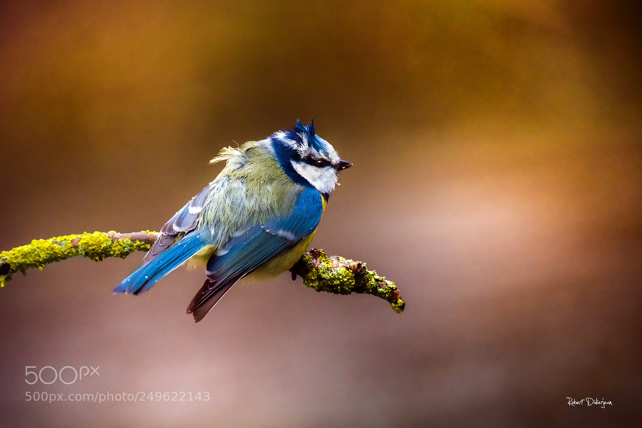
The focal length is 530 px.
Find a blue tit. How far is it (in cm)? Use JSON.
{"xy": [246, 217], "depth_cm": 20.0}
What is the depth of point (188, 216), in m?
0.20
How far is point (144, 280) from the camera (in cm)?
17.4
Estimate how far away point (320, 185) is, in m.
0.22
